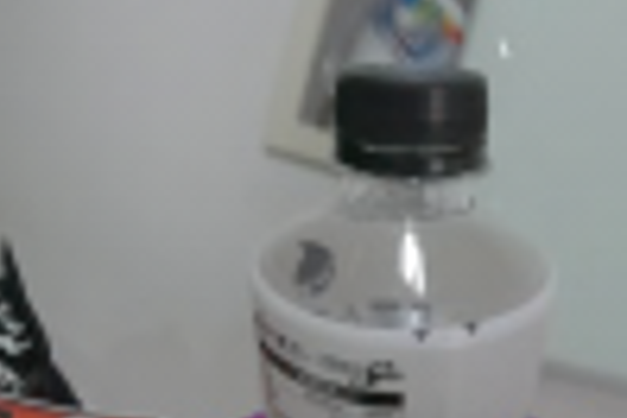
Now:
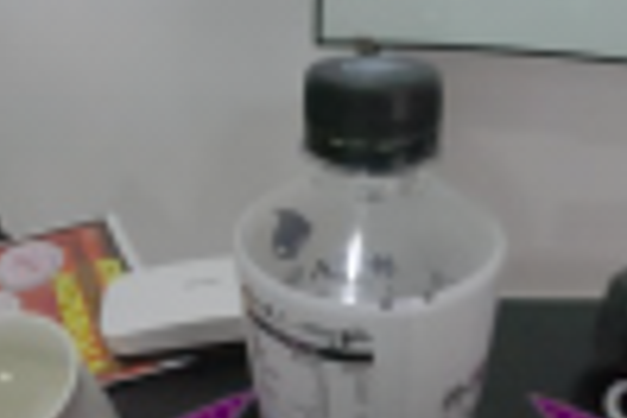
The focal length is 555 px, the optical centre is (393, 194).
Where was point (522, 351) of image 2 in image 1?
out of view
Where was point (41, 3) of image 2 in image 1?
[137, 132]
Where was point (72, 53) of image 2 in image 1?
[153, 192]
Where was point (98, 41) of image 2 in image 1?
[180, 191]
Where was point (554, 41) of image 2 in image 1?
[590, 363]
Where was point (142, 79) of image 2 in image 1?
[212, 243]
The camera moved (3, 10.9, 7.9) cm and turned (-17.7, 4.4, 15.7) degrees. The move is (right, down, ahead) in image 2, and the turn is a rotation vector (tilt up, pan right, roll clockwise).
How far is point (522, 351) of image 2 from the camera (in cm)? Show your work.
Same point in image 1: out of view, so can't triangulate
Depth ≈ 31.8 cm
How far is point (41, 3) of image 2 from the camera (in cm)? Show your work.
Same point in image 1: (137, 132)
Lens distortion: too large to triangulate
Depth ≈ 96.8 cm
